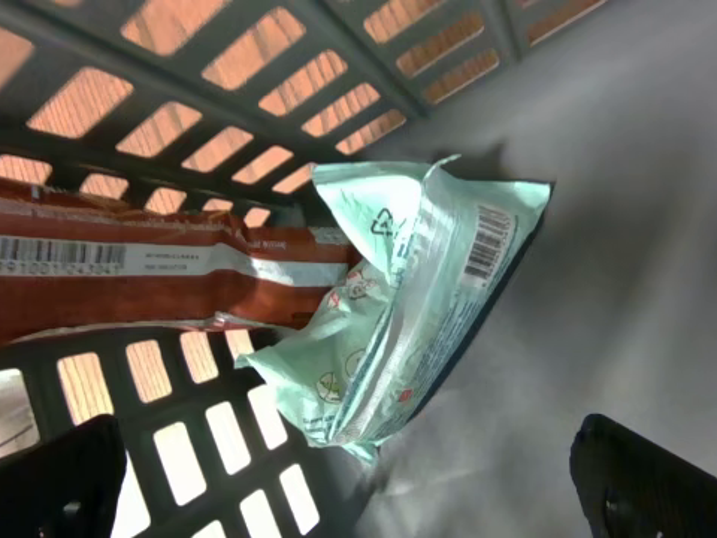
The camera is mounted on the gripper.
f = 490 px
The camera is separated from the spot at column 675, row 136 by 6.4 inches.
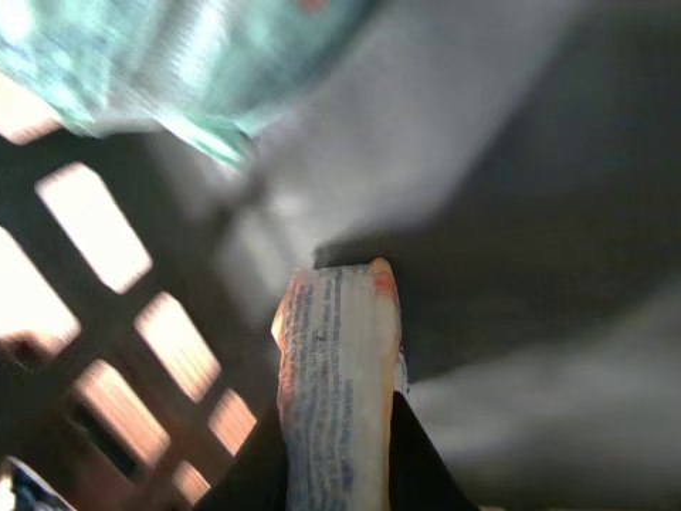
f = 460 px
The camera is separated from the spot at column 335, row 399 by 2.9 inches.
